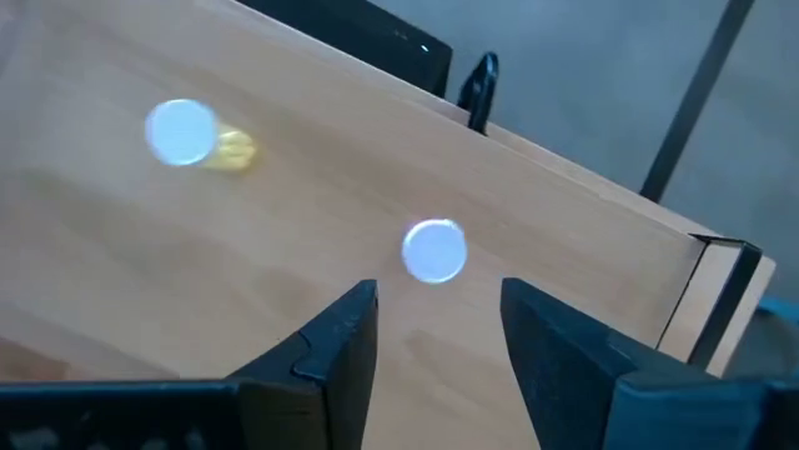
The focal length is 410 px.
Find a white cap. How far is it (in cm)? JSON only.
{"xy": [433, 244], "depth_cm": 17.0}
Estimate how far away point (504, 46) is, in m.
1.186
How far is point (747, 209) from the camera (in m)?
1.258
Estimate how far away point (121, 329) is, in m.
0.227
